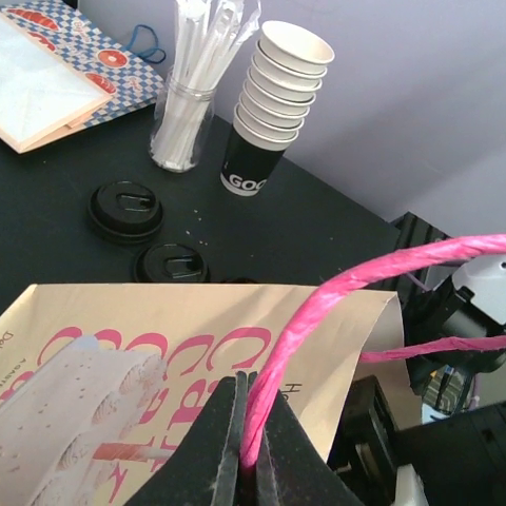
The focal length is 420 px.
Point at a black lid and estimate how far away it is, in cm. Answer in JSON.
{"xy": [124, 210], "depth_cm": 46.6}
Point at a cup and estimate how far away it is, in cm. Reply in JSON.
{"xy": [254, 153], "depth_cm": 53.0}
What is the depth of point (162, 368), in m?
0.172
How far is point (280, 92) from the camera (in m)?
0.467
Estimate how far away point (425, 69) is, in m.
0.575
